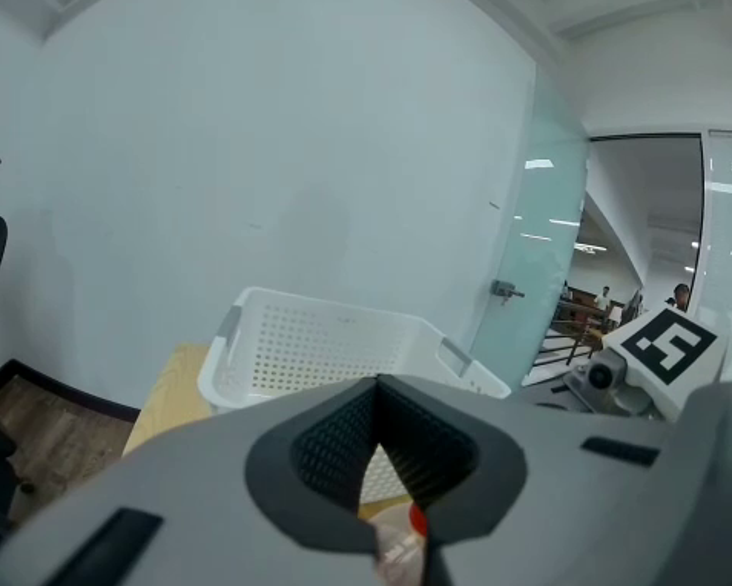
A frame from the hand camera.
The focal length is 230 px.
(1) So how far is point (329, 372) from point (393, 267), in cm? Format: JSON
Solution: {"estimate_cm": 60.7}
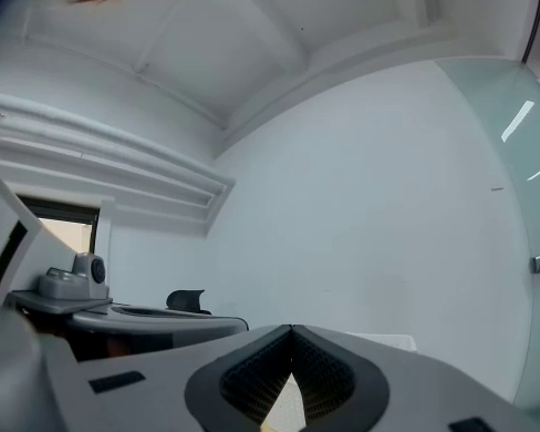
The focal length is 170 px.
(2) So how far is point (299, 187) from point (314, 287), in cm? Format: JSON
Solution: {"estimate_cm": 68.6}
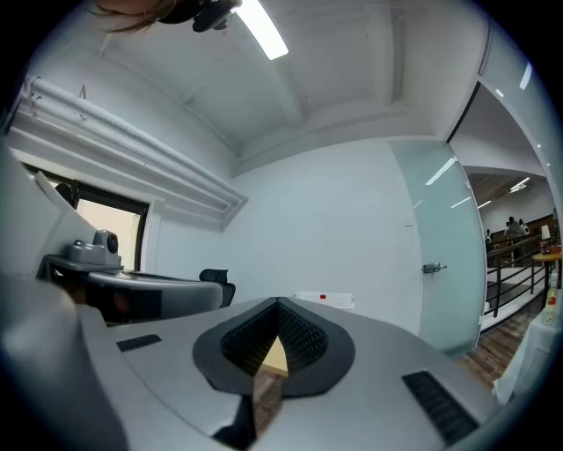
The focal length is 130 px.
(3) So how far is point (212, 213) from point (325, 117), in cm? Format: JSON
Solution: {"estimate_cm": 237.5}
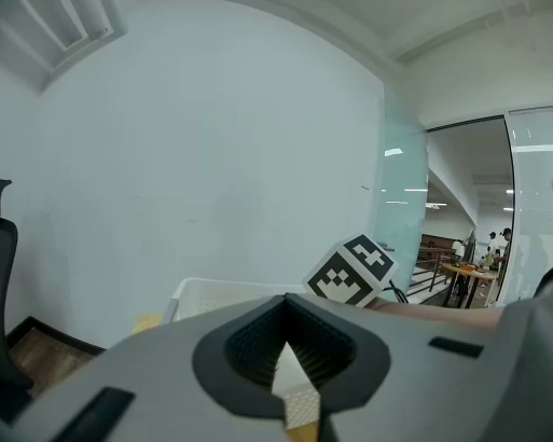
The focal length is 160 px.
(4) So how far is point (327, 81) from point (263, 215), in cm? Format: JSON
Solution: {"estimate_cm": 101.6}
